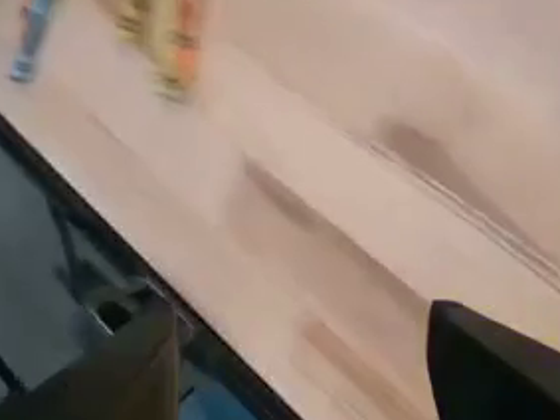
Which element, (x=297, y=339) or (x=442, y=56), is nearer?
(x=442, y=56)

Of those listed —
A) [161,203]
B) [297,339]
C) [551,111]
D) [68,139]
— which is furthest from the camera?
[68,139]

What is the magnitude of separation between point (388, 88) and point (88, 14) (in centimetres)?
20.0

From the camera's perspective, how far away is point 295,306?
31.4 centimetres

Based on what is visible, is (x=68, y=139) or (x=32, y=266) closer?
(x=68, y=139)

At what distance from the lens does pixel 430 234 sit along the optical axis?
268mm

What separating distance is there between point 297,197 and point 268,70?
0.06 metres

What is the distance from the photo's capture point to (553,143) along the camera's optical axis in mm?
235

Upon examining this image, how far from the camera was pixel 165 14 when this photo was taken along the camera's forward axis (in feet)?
1.11

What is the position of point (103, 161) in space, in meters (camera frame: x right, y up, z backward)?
(-0.107, 0.029, -0.384)

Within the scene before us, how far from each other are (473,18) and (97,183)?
241 mm

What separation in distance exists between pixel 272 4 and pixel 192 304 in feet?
0.54

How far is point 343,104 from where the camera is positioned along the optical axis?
0.930 ft

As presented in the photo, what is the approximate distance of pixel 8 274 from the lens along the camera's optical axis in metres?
2.03

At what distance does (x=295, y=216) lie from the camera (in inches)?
12.07

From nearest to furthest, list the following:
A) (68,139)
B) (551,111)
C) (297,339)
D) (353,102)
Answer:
(551,111) → (353,102) → (297,339) → (68,139)

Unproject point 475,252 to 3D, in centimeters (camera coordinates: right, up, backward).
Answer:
(7.7, -1.7, -25.7)

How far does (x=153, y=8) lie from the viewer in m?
0.34

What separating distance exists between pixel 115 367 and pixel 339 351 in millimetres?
235

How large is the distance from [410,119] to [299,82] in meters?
0.06

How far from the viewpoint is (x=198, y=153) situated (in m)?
0.34

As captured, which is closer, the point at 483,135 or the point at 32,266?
the point at 483,135

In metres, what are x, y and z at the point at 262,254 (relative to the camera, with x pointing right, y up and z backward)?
(-0.009, -0.022, -0.321)
